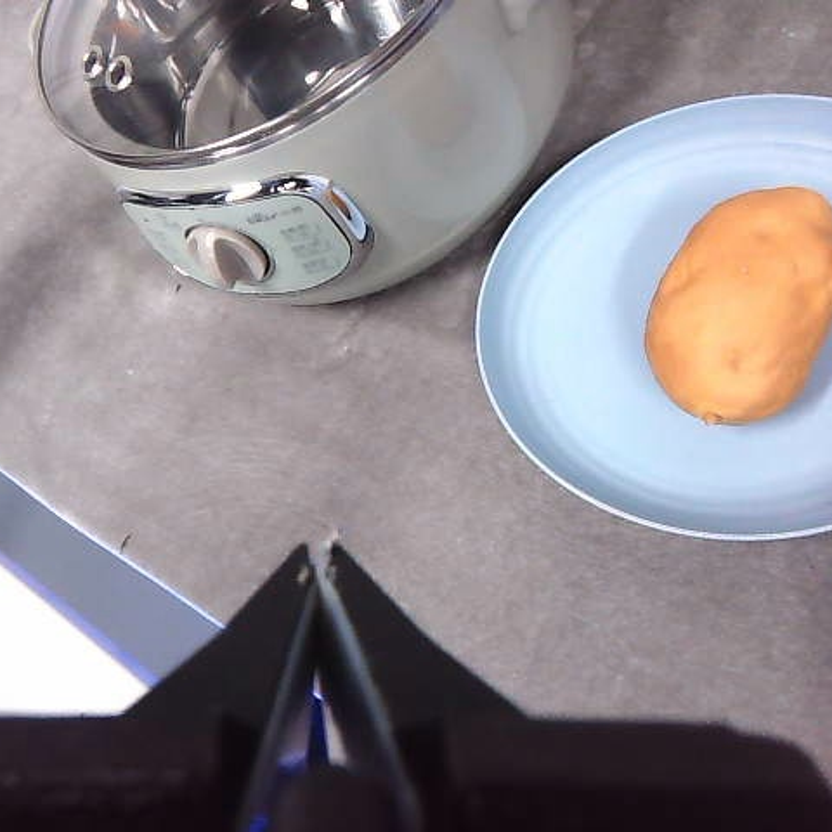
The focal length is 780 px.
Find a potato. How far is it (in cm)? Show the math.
Pixel: (742, 304)
Endpoints: (695, 415), (798, 188)
Span in pixels = sqrt((798 - 695)**2 + (415 - 188)**2) = 249 px
Physical span ~ 9.2 cm
Depth = focal length * physical span / span in pixels = 780 * 9.2 / 249 = 28.8 cm
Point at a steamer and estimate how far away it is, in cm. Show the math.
Pixel: (444, 156)
Endpoints: (85, 152), (538, 152)
Span in pixels = 538 - 85 = 453 px
Physical span ~ 20.8 cm
Depth = focal length * physical span / span in pixels = 780 * 20.8 / 453 = 35.8 cm
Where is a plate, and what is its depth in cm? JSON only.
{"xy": [565, 383], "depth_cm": 35.3}
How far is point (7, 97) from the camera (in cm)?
65.1
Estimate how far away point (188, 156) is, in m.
0.32
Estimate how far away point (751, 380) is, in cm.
28.3
